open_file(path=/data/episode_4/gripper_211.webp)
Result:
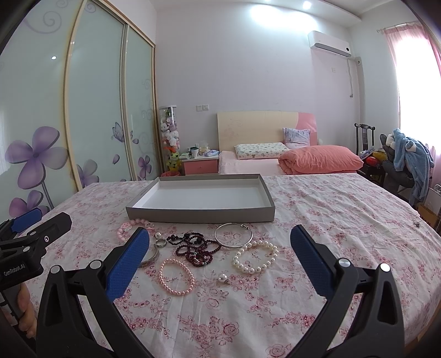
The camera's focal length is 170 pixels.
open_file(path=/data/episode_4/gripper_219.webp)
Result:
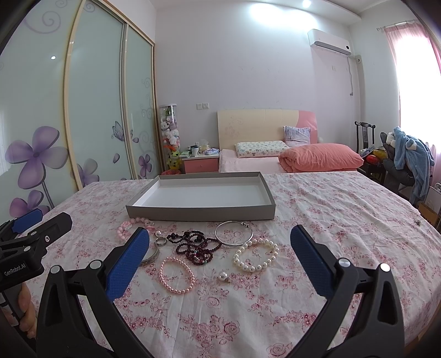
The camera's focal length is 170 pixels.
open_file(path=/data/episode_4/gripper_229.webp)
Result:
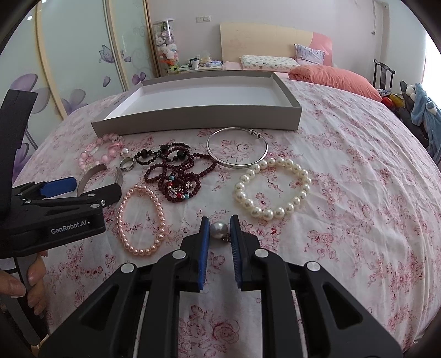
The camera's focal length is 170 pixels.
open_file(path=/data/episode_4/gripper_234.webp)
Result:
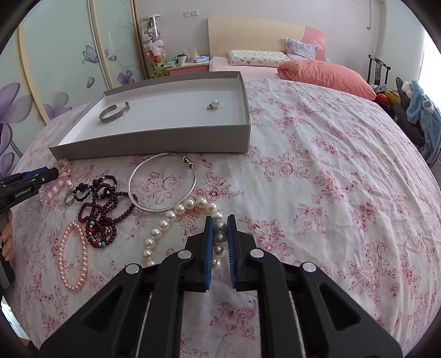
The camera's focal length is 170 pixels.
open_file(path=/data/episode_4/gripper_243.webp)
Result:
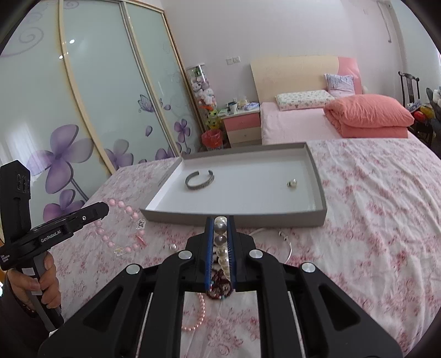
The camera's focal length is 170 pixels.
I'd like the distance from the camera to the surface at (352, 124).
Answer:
0.808m
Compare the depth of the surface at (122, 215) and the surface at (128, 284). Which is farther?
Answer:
the surface at (122, 215)
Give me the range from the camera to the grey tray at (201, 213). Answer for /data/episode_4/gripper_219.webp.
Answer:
0.328m
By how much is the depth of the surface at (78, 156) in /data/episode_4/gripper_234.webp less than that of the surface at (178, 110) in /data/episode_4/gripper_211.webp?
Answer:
2.064m
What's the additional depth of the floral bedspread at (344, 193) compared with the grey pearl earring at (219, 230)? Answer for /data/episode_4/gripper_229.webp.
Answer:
0.020m
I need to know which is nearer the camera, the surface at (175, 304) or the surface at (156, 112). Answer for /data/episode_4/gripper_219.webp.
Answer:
the surface at (175, 304)
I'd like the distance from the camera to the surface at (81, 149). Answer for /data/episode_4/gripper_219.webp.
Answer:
0.898m
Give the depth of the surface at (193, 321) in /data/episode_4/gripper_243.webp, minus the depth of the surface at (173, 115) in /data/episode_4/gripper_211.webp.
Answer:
-1.988m
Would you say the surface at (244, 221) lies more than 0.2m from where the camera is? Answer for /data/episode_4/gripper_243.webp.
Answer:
yes
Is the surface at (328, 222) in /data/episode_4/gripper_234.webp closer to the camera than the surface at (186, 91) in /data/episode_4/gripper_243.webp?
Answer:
yes
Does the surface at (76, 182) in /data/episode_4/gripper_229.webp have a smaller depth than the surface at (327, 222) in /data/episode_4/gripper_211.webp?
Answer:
yes
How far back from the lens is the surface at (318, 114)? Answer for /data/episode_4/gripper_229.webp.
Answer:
0.244m
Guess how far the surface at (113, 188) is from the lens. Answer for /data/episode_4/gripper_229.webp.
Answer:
0.139m
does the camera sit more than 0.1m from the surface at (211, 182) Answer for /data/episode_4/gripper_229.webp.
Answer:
yes
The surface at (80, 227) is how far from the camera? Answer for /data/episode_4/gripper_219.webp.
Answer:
0.303m
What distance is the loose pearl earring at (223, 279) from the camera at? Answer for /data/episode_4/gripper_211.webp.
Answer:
0.201m
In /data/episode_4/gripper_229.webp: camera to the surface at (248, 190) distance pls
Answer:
0.151m
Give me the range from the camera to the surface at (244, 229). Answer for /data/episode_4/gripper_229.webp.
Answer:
0.126m
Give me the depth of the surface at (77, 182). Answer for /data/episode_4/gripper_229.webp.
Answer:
0.174m
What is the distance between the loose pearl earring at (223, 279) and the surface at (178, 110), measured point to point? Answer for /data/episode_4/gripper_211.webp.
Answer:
2.409m
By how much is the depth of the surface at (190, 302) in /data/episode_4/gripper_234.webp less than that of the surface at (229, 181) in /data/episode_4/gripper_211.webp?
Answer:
0.427m
